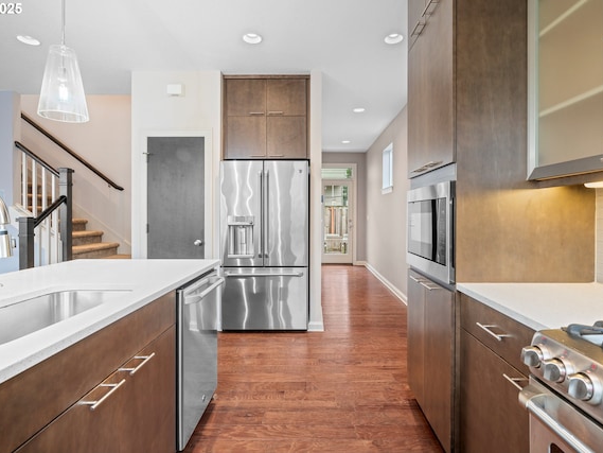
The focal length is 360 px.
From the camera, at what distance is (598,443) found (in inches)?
28.4

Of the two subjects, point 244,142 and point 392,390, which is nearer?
point 392,390

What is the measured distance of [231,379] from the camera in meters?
2.64

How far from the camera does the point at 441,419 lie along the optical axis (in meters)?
1.72

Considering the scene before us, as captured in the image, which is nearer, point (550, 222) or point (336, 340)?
point (550, 222)

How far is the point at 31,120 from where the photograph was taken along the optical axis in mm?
5271

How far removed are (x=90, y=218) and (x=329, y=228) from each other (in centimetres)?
507

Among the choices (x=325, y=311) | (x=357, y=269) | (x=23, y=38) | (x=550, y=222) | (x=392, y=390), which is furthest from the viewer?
(x=357, y=269)

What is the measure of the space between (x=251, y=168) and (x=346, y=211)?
528 centimetres

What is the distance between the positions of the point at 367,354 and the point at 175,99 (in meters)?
3.22

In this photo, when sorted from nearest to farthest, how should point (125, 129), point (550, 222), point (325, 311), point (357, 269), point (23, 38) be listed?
point (550, 222), point (23, 38), point (325, 311), point (125, 129), point (357, 269)

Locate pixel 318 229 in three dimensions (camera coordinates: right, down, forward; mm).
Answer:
(184, 34, 3814)

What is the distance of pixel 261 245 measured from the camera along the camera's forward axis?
12.3 ft

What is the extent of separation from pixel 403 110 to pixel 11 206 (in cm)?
518

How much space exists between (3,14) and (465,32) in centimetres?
334

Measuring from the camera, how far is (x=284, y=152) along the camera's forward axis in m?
3.87

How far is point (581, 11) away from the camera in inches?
50.0

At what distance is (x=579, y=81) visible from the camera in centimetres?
128

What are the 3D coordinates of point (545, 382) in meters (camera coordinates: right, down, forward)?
(0.64, 0.41, 0.91)

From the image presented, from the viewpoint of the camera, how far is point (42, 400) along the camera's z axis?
2.61ft

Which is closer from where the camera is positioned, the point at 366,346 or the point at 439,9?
the point at 439,9

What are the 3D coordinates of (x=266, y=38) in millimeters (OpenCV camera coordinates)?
(-298, -1614, 3093)

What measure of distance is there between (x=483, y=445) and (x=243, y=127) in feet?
11.3
